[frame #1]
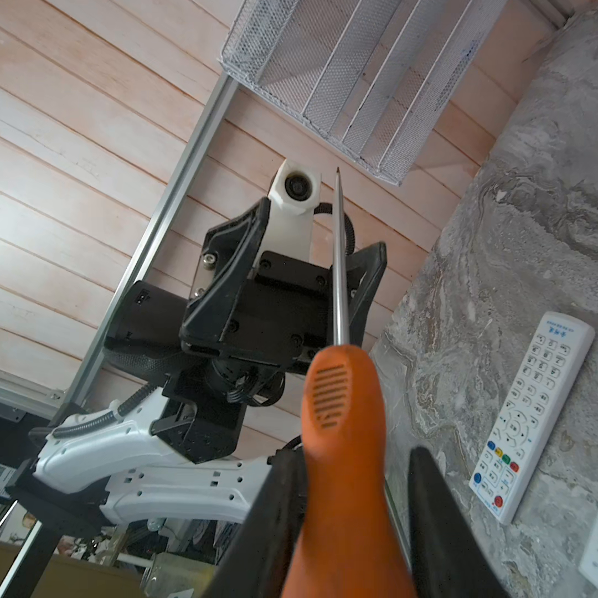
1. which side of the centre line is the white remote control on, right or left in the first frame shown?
Right
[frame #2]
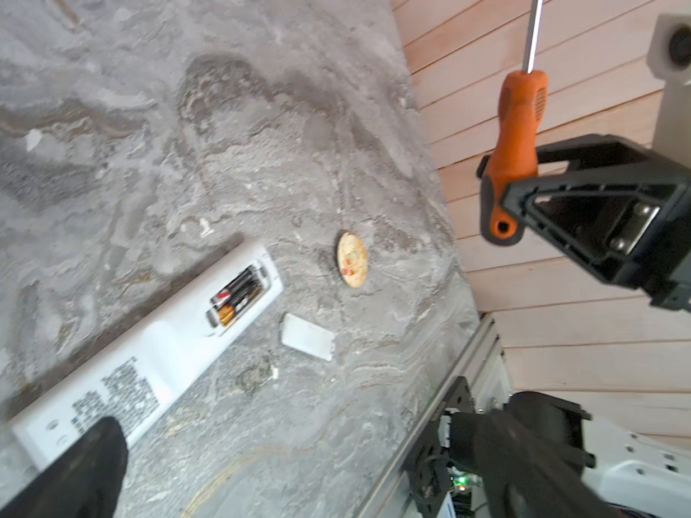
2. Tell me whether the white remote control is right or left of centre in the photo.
Left
